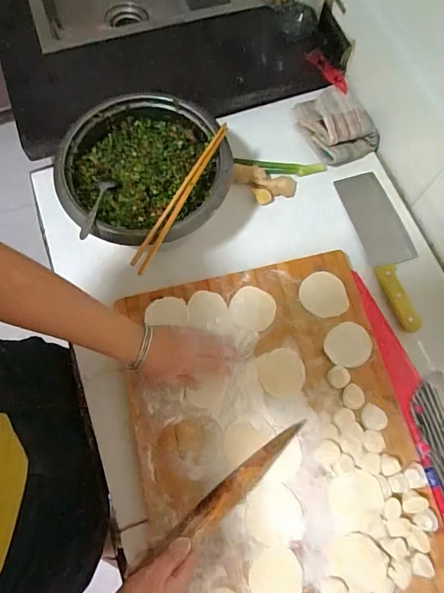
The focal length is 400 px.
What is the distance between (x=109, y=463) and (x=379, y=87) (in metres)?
0.784

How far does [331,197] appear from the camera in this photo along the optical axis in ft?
2.328

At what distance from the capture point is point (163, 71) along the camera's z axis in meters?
0.850

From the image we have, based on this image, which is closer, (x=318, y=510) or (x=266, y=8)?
(x=318, y=510)

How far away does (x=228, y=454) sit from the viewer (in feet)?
1.790

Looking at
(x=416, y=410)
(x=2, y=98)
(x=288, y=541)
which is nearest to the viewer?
(x=288, y=541)

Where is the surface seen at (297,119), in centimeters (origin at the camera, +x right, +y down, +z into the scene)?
(14.1, -32.9, 74.4)

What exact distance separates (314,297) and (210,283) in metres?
0.162

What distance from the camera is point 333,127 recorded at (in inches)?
27.13

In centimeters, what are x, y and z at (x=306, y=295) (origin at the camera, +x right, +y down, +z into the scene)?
(13.0, -0.2, 61.3)

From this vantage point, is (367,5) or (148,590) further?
(367,5)

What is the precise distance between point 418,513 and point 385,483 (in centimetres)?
4.9

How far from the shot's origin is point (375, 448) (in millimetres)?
541

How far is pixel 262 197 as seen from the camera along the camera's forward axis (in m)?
0.694

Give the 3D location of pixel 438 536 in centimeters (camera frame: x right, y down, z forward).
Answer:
(27.8, 30.9, 51.5)

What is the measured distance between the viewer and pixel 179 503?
0.528 metres

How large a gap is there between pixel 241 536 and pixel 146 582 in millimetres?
147

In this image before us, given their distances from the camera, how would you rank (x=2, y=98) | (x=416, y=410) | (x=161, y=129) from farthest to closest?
(x=2, y=98), (x=161, y=129), (x=416, y=410)

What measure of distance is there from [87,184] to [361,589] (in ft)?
2.184

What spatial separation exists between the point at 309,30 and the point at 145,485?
840 millimetres

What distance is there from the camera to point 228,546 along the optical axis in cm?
51.1

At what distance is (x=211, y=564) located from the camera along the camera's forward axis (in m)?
0.504

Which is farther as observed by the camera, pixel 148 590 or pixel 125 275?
pixel 125 275
